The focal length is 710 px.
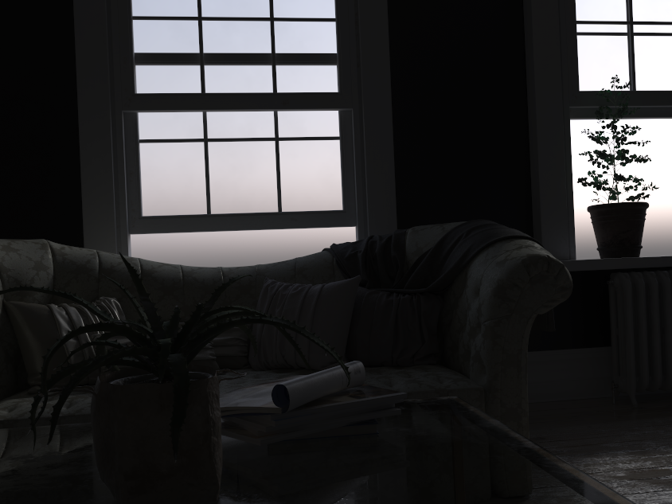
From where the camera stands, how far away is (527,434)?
2810 millimetres

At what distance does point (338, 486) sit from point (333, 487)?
1cm

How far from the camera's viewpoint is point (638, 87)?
4.61 metres

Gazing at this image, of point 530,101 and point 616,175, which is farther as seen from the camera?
point 530,101

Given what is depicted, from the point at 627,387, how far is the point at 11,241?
3550 mm

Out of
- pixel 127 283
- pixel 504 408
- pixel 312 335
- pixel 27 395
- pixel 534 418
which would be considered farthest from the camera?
pixel 534 418

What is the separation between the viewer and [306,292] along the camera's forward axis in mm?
3405

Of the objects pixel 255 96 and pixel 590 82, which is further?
pixel 590 82

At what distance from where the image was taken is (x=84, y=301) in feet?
3.79

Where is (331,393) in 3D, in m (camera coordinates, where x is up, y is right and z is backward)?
(-0.31, -0.01, -1.53)

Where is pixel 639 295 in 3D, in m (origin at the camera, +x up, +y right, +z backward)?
(-0.27, 1.86, -4.26)

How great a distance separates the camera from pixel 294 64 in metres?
4.34

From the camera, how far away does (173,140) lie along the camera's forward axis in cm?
429

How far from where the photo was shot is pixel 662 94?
460 cm

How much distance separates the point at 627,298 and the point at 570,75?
1472 millimetres

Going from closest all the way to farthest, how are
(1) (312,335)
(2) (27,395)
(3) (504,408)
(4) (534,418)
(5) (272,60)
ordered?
1. (1) (312,335)
2. (3) (504,408)
3. (2) (27,395)
4. (4) (534,418)
5. (5) (272,60)

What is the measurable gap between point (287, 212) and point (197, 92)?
2.90 ft

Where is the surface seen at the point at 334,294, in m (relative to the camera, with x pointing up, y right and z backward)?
(-0.21, -0.01, -3.36)

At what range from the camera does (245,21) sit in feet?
14.2

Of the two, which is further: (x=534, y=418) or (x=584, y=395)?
(x=584, y=395)

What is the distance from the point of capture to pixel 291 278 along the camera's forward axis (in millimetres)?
3730

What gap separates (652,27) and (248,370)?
347 centimetres

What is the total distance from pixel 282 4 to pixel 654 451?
10.6 ft
